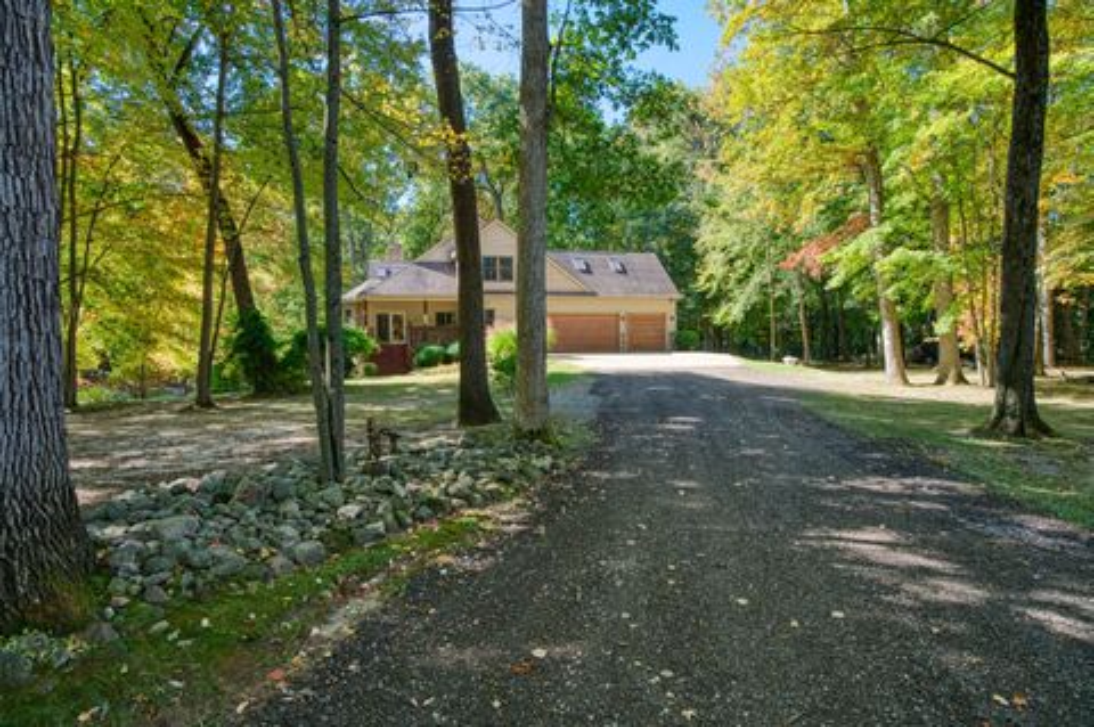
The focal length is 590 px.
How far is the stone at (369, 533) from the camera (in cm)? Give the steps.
Edges: (353, 537), (385, 528)
Actual size: about 22.7 cm
Size in pixels = sqrt((385 - 353)^2 + (537 - 528)^2) = 33 px
Depth = focal length * actual size / size in pixels = 590 * 22.7 / 33 = 405.8 cm
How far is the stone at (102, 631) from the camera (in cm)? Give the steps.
Edges: (85, 634), (119, 634)
Actual size: about 14.5 cm
Size in pixels = 119 - 85 = 34 px
Depth = focal length * actual size / size in pixels = 590 * 14.5 / 34 = 251.6 cm
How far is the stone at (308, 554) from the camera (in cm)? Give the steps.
Edges: (291, 552), (326, 552)
Actual size: about 21.1 cm
Size in pixels = 326 - 291 = 35 px
Depth = focal length * actual size / size in pixels = 590 * 21.1 / 35 = 355.7 cm
